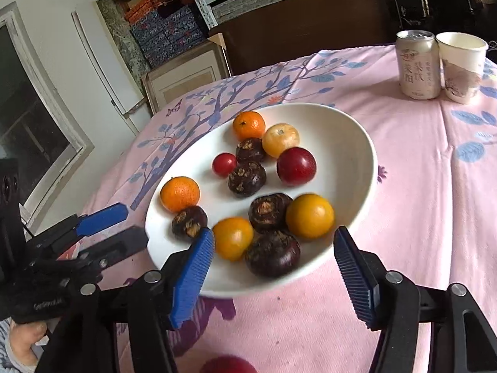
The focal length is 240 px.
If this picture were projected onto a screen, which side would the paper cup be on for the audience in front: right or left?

Right.

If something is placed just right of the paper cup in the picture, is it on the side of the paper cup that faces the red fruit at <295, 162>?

No.

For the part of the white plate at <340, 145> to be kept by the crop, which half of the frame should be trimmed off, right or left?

Left.

